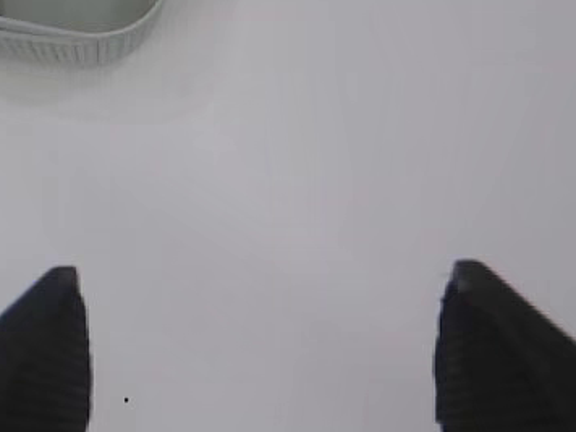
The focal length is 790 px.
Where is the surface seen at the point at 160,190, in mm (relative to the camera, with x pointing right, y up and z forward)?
(-73, 15, 456)

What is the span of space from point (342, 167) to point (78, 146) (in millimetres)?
155

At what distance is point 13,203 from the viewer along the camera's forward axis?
440 millimetres

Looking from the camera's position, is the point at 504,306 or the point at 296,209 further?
the point at 296,209

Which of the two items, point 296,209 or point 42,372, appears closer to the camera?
point 42,372

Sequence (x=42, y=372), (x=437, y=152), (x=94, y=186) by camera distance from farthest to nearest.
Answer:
(x=437, y=152) > (x=94, y=186) > (x=42, y=372)

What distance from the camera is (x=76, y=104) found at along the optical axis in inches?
17.85

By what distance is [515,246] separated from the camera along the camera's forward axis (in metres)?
0.491

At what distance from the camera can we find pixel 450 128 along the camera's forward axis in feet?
1.618

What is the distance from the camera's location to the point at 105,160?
1.485 feet

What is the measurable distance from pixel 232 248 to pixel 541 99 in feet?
0.721

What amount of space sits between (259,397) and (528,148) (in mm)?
223

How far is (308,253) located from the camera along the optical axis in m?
0.467

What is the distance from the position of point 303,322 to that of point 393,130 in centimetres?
12.8

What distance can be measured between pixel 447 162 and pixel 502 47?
0.285ft

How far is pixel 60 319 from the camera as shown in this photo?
10.2 centimetres

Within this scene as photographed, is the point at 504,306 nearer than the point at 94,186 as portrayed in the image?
Yes

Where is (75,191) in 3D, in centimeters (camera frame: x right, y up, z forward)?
(-12.0, 1.4, 44.7)

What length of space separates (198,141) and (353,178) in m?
0.096

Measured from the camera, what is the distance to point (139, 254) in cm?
45.0

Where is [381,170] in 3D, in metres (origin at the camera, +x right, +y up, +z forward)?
(0.056, 0.027, 0.482)

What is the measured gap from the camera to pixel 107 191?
45.0 centimetres

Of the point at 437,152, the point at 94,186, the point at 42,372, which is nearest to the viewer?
the point at 42,372
